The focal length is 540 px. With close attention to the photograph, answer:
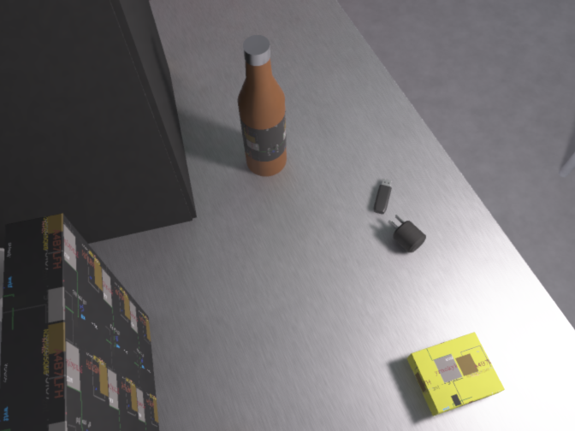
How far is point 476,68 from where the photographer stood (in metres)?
1.990

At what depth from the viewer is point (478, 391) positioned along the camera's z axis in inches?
24.51

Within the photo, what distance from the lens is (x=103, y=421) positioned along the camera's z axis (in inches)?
17.16

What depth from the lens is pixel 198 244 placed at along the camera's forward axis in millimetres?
740

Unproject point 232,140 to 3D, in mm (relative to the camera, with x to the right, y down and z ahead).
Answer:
(-85, -114, 819)

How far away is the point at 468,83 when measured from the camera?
196.0 centimetres

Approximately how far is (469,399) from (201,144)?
49.9cm

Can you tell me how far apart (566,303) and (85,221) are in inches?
55.29

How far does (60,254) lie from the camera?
0.415 m

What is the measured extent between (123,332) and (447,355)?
369 millimetres

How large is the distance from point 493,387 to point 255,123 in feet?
1.359

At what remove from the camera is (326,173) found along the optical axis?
0.790 meters

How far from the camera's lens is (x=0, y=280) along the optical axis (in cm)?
70.5

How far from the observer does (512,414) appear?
0.638 metres

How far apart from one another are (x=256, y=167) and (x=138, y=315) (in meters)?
0.268

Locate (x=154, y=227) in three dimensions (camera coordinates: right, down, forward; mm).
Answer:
(-188, 17, 748)

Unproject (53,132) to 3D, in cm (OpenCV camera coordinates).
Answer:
(-23.6, -8.3, 52.8)
